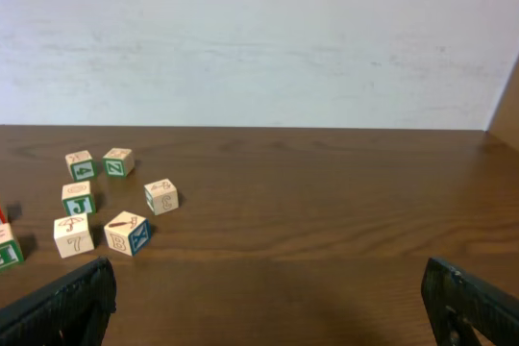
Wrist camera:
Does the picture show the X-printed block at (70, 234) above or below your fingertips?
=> above
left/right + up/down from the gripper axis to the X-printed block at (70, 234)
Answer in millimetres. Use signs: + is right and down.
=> (-189, 110)
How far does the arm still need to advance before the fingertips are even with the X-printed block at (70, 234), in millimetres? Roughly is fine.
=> 175
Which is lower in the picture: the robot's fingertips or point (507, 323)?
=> point (507, 323)
